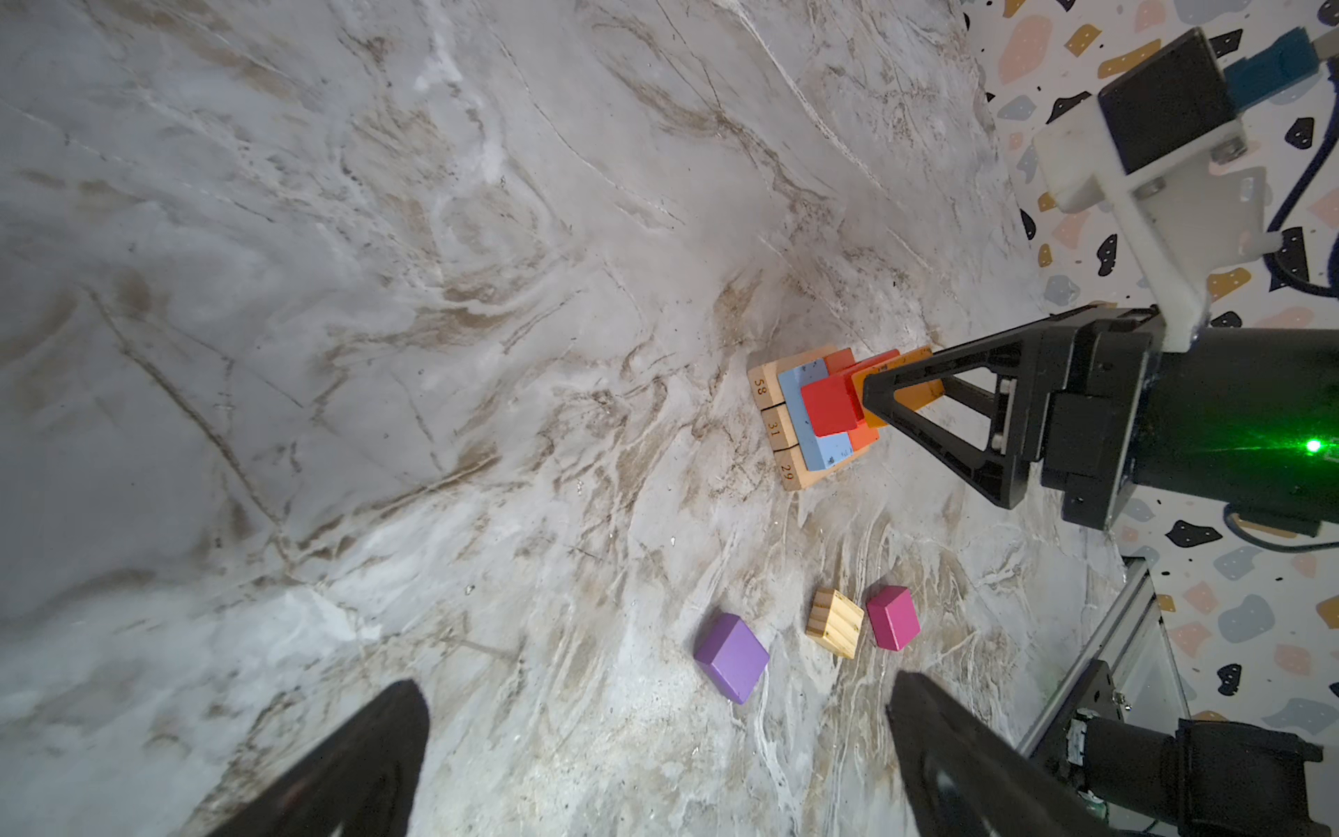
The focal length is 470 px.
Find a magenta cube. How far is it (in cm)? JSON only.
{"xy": [895, 623], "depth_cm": 31.7}
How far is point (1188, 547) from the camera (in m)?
0.577
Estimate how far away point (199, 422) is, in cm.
16.6
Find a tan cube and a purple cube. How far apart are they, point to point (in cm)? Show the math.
Tan cube: pixel (834, 614), depth ≈ 29.1 cm
Purple cube: pixel (732, 655), depth ≈ 24.7 cm
Gap across the image ≈ 6.9 cm
Depth gap = 29.1 − 24.7 = 4.4 cm
Straight-line distance = √(gap across the image² + depth gap²) = √(6.9² + 4.4²) = 8.2 cm
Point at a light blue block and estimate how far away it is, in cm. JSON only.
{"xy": [825, 451], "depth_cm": 28.7}
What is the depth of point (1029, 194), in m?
0.618
